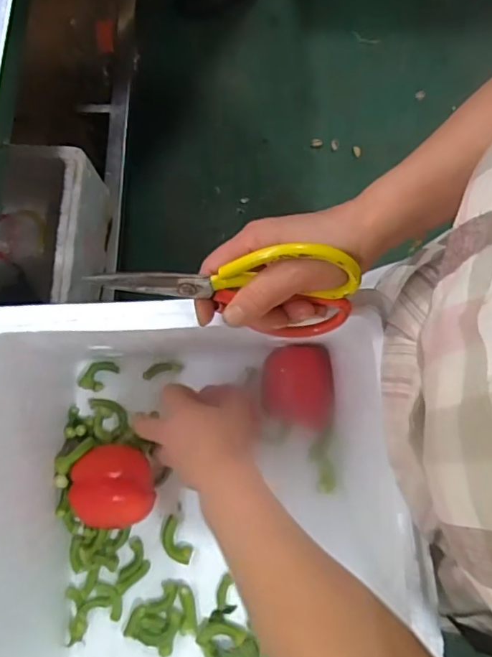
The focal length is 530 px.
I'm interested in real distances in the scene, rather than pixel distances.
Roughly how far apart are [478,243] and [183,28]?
138.0 cm

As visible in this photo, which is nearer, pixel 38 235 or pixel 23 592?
pixel 23 592

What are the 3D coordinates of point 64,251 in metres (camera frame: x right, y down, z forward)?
(-0.277, -0.120, 0.795)

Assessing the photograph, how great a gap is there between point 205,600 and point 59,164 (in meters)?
0.62

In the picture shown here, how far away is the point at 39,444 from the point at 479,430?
17.31 inches

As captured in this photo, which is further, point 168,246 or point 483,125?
point 168,246

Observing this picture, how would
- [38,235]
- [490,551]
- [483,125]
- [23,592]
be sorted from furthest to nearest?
[38,235] > [23,592] > [483,125] > [490,551]

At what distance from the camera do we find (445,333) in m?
0.25

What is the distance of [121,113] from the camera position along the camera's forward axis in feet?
3.43

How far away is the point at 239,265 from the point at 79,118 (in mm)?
862

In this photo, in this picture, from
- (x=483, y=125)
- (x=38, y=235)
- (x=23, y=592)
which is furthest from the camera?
(x=38, y=235)

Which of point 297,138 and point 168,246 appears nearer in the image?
point 168,246

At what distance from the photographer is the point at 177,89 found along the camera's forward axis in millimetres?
1301

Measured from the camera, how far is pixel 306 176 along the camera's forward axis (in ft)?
4.22

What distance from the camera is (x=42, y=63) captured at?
1.01 m

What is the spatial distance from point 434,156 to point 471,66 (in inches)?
45.31

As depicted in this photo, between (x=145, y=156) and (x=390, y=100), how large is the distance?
2.088 feet

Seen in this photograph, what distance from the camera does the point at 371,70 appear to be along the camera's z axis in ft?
4.31

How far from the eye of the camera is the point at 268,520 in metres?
0.41

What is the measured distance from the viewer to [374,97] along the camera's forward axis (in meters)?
1.30

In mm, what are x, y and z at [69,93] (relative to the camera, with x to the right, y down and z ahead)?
(-363, -485, 1030)

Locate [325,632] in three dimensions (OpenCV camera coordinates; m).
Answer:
(0.045, 0.170, 0.335)

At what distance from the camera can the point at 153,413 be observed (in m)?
0.62
